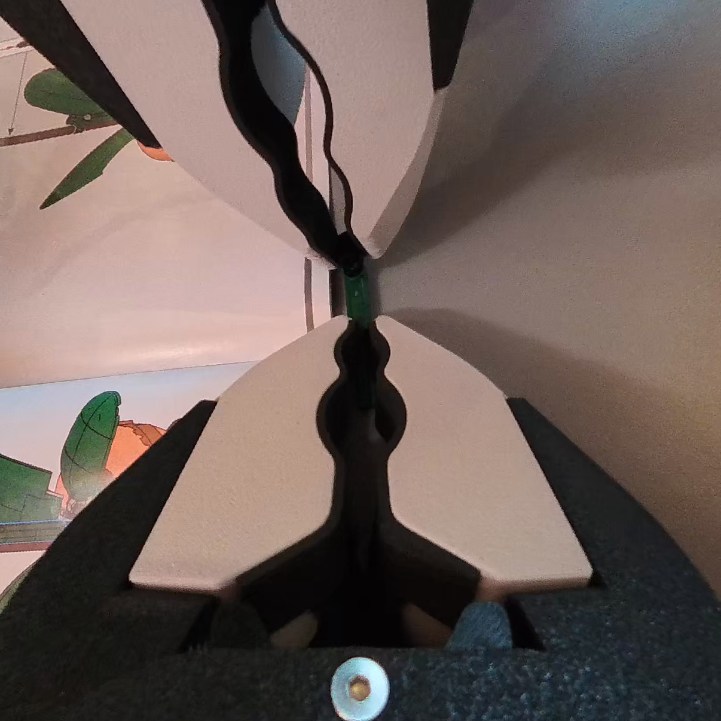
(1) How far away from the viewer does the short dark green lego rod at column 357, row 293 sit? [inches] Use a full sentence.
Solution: Seen from the camera, the short dark green lego rod at column 357, row 293 lies at a depth of 6.1 inches.
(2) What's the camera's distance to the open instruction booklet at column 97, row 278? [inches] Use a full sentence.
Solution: The open instruction booklet at column 97, row 278 sits 7.0 inches from the camera.
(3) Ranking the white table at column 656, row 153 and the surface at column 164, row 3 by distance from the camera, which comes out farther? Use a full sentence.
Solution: In this photo, of the white table at column 656, row 153 and the surface at column 164, row 3, the more distant one is the white table at column 656, row 153.
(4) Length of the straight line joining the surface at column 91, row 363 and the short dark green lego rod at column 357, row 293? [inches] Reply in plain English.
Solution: Straight-line distance, the surface at column 91, row 363 to the short dark green lego rod at column 357, row 293: 3.8 inches.
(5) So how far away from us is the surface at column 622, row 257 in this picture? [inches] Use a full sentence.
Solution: Along the camera's viewing axis, the surface at column 622, row 257 is 5.7 inches out.
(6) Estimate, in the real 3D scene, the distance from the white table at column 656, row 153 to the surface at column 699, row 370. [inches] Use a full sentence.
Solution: A straight line from the white table at column 656, row 153 to the surface at column 699, row 370 would be 2.8 inches long.
